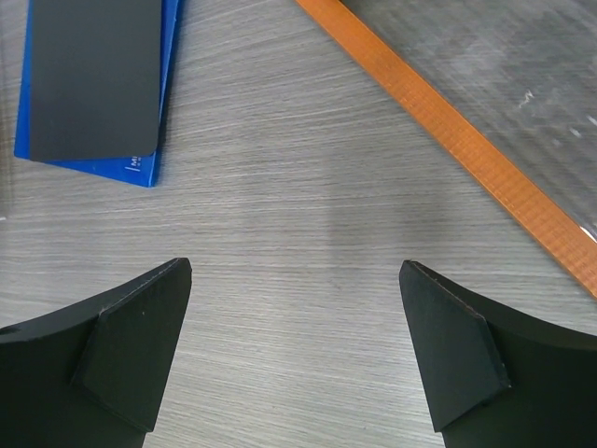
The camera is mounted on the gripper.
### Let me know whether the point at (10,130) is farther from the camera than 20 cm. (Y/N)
Y

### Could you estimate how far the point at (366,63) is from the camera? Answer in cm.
24.0 cm

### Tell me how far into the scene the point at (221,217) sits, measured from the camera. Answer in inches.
12.4 in

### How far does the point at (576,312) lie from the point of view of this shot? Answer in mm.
212 mm

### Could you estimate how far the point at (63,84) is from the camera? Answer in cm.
38.9 cm

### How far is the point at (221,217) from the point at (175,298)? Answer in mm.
186 mm

